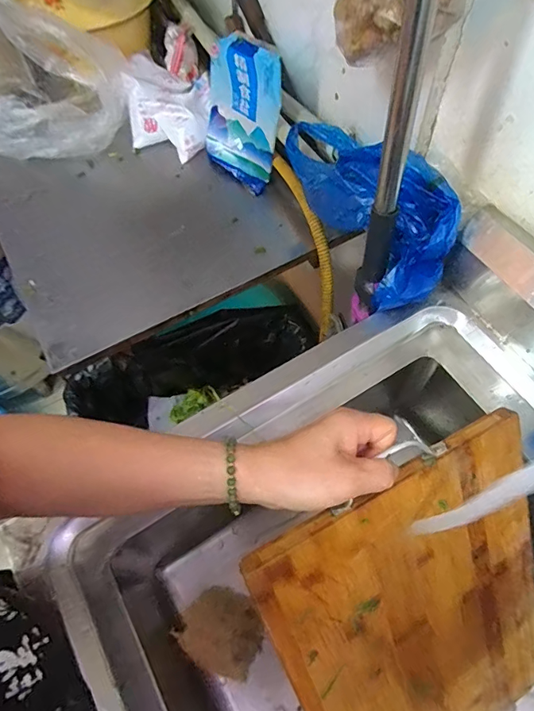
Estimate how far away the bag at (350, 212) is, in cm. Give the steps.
Edges: (308, 122), (416, 303)
Actual size: about 26.0 cm
Size in the image = sqrt((416 - 308)^2 + (303 - 122)^2) = 211 px
Focal length: about 440 px
Distance from the camera = focal length * actual size / size in the image = 440 * 26.0 / 211 = 54.2 cm
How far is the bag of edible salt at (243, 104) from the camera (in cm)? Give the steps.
Edges: (249, 38), (240, 183)
Actual size: about 20.8 cm
Size in the image = sqrt((249 - 240)^2 + (183 - 38)^2) = 145 px
Distance from the camera = focal length * actual size / size in the image = 440 * 20.8 / 145 = 63.1 cm
